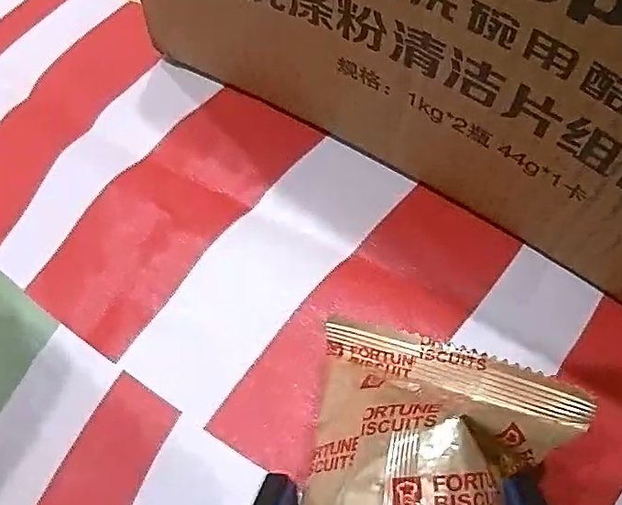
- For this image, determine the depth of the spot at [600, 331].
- About 149 mm from the camera.
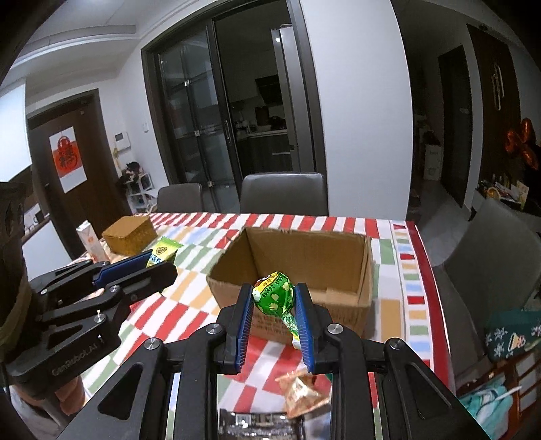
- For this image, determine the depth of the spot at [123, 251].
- About 677 mm from the camera.
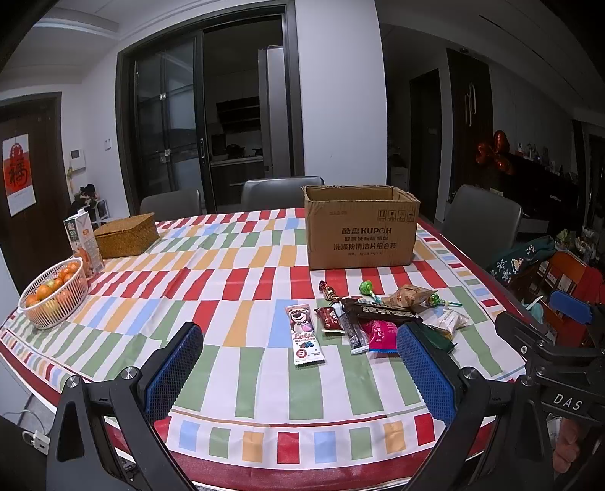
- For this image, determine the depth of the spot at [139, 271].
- About 521 mm from the camera.
